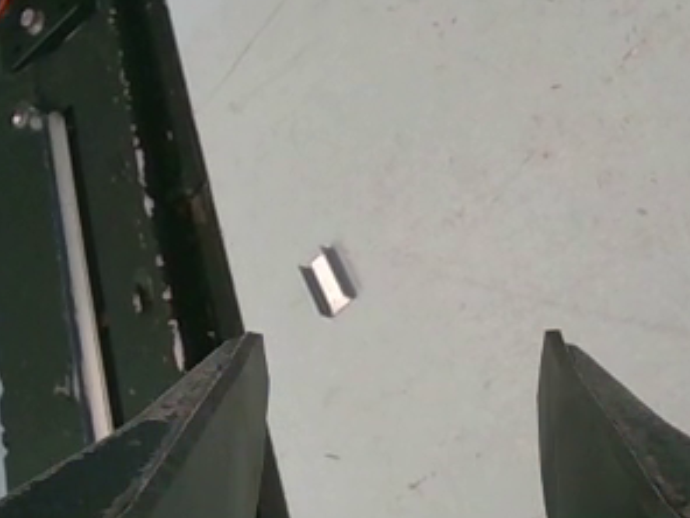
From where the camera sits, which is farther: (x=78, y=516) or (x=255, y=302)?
(x=255, y=302)

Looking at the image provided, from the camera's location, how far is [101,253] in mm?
485

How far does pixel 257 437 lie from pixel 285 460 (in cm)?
25.2

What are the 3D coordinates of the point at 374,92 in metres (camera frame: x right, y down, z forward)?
(0.012, -0.067, 0.403)

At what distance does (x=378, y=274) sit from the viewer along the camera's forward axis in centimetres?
37.8

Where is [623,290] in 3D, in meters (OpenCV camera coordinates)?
(0.089, 0.010, 0.314)

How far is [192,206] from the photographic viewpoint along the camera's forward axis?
472 mm

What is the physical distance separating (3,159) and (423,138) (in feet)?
0.91

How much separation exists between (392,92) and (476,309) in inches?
3.95

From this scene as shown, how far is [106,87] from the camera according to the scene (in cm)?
51.5

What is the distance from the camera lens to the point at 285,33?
17.54 inches

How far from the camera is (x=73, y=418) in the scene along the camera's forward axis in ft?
1.51

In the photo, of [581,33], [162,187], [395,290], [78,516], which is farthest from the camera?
[162,187]

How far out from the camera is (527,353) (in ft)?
1.08

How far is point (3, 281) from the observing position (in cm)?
52.5

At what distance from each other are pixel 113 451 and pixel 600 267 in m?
0.24

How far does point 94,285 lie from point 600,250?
257 millimetres

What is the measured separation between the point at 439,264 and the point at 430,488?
3.10 inches

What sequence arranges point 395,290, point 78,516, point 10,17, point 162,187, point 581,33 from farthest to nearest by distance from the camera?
1. point 10,17
2. point 162,187
3. point 395,290
4. point 581,33
5. point 78,516

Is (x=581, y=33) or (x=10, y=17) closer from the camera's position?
(x=581, y=33)

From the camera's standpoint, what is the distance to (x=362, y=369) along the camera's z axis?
37.2cm

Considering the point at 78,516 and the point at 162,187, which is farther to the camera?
the point at 162,187

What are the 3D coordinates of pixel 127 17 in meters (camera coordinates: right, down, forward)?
(-0.112, -0.126, 0.530)
